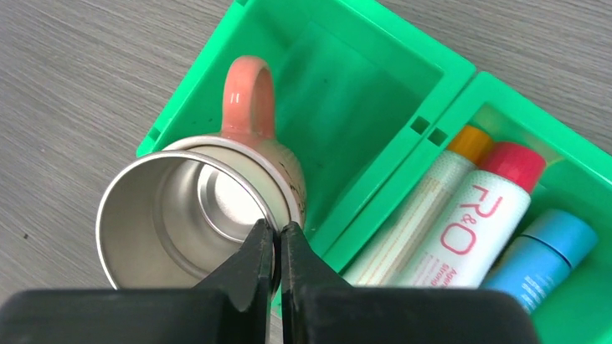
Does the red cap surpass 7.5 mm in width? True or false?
True
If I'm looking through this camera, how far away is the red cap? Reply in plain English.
It's about 176 mm away.
